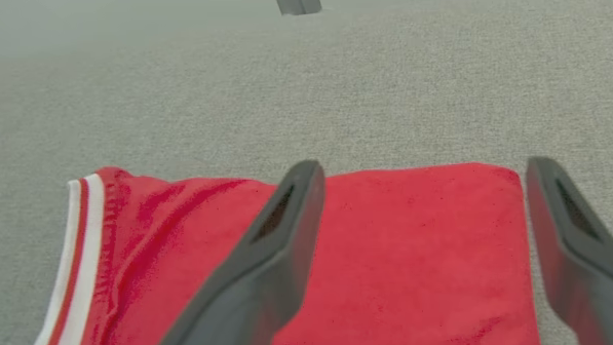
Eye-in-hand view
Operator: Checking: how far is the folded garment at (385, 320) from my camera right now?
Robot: 197 mm
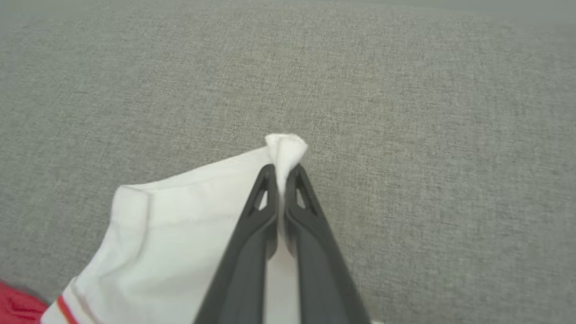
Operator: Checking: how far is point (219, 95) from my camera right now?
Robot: 189 mm
